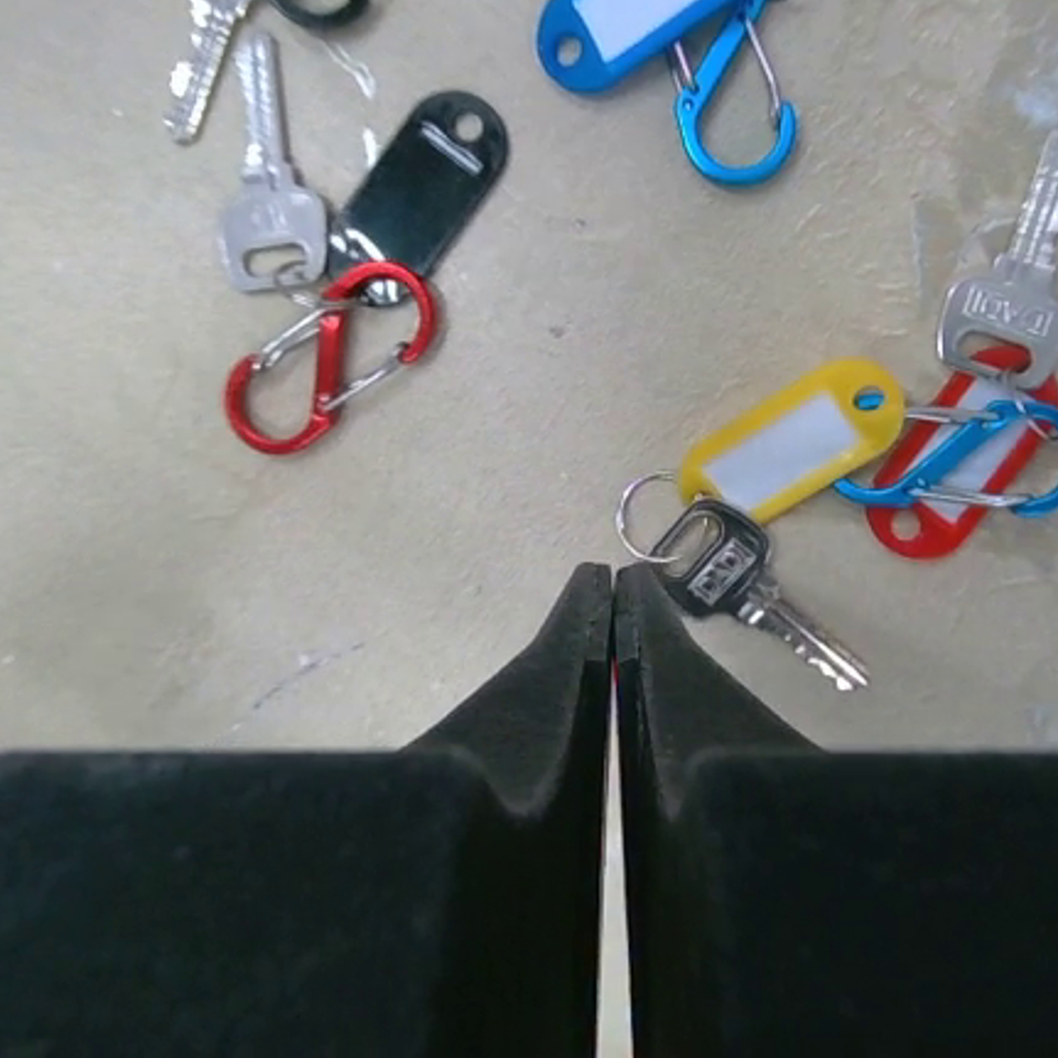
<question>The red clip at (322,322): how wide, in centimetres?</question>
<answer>2.0cm, roughly.</answer>
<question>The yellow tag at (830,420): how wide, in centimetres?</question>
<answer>2.1cm, roughly.</answer>
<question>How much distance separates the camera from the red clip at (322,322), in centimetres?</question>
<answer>Looks like 19.8cm.</answer>
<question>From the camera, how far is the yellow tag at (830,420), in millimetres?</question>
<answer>Depth: 191mm.</answer>
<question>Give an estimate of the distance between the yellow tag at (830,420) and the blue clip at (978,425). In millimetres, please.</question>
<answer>I'd say 29mm.</answer>
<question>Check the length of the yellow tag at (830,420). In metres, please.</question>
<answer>I'd guess 0.043m.</answer>
